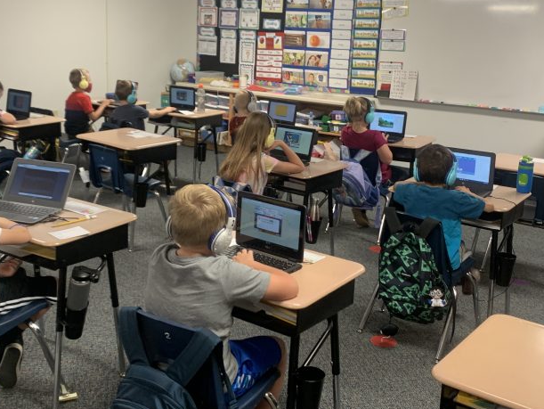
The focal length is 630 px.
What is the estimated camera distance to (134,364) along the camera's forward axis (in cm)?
195

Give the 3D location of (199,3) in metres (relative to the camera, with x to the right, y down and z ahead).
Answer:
(-1.05, -2.94, 9.15)

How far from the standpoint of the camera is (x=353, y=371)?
3.33m

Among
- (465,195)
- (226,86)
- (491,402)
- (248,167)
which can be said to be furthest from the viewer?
(226,86)

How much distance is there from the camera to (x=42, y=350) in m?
3.18

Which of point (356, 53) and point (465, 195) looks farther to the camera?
point (356, 53)

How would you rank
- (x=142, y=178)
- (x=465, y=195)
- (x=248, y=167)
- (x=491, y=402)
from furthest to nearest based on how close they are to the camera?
(x=142, y=178)
(x=248, y=167)
(x=465, y=195)
(x=491, y=402)

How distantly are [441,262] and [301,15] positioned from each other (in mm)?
5711

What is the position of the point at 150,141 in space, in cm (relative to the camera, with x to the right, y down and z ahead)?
(-103, -53, 533)

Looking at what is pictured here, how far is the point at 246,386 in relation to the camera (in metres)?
2.24

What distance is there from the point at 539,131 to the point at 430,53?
1.51 meters

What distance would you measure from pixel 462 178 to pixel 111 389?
259cm

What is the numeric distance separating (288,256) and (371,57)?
222 inches

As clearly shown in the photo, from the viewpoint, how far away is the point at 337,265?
262cm

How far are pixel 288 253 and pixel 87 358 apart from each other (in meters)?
1.32

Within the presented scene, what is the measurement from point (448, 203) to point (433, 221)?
0.20m

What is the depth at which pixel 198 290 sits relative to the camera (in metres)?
2.08

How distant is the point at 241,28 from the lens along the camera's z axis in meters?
8.85

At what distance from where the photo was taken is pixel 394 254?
328 cm

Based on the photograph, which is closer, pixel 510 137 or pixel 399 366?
pixel 399 366

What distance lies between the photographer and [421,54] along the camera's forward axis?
7.40 m

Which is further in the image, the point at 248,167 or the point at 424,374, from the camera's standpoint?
the point at 248,167

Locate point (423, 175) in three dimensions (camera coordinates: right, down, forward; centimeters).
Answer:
(82, -16, 344)
